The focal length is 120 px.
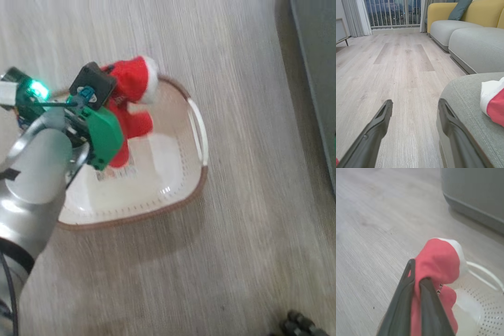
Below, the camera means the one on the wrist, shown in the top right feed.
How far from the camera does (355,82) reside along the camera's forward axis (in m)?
1.121

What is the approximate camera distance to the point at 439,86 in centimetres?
103.5

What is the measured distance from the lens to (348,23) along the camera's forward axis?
3061 millimetres

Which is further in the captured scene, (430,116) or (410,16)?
(410,16)

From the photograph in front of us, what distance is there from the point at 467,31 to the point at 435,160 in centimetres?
125.5

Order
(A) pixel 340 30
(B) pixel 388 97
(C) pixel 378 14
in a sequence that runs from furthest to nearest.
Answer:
(C) pixel 378 14 > (A) pixel 340 30 > (B) pixel 388 97

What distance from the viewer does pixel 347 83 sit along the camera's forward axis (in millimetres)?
1099

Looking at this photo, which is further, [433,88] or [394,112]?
[433,88]

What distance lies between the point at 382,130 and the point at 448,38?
176.3 centimetres

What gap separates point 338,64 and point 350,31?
7.257 feet

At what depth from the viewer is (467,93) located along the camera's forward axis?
1.129ft

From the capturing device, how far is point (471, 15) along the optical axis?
6.760 feet

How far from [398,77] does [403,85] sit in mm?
165

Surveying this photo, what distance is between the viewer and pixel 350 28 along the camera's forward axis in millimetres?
3143

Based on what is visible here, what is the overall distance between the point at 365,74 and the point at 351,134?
776 millimetres

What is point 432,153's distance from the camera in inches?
21.58

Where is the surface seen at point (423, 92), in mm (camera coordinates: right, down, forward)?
(27, 70, 965)

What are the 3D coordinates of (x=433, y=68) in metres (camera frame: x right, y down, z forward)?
(0.157, -0.179, 1.352)

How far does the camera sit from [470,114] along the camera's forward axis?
287mm

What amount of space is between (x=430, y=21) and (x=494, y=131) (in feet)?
9.603

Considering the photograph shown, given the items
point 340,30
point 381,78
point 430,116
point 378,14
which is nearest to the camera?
point 430,116

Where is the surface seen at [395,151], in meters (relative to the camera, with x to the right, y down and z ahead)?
(-0.121, 0.328, 0.556)

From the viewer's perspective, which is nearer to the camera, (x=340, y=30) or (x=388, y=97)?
(x=388, y=97)
